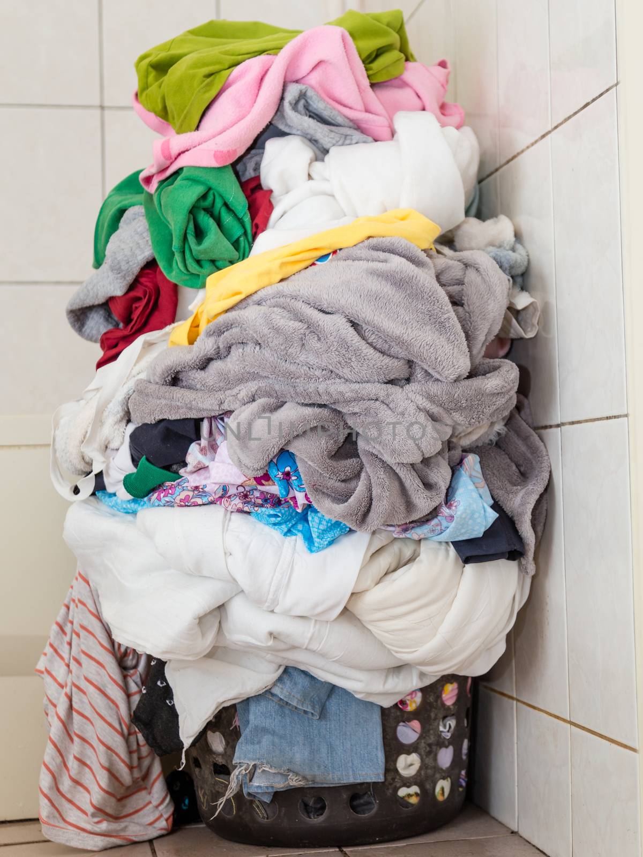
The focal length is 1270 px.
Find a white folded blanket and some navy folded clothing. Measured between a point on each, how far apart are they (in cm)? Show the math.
White folded blanket: pixel (287, 604), depth ≈ 154.4 cm
Navy folded clothing: pixel (492, 542), depth ≈ 156.4 cm
Offset in the image plane ≈ 26.3 cm
Depth offset = 156.4 - 154.4 = 2.0 cm
Total distance = √(offset in the image plane² + depth offset²) = √(26.3² + 2.0²) = 26.4 cm
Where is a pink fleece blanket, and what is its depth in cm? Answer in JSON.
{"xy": [265, 92], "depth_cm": 168.2}
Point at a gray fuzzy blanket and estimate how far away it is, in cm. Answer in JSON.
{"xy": [350, 375], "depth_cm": 149.9}
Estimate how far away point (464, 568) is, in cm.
159.4
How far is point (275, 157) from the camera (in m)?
1.716
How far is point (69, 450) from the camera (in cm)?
173.0
